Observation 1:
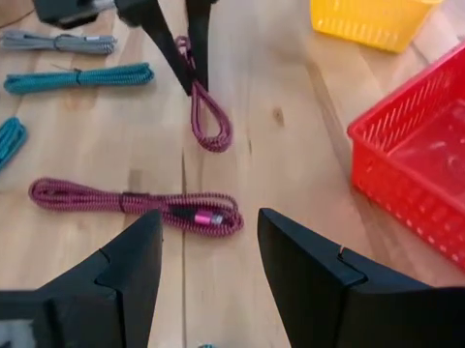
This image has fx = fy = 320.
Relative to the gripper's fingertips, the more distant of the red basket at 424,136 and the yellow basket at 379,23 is the yellow basket.
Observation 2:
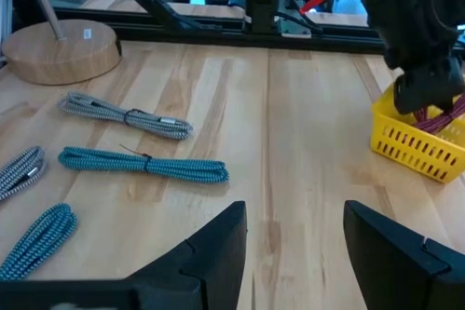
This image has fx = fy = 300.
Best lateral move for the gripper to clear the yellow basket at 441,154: left.
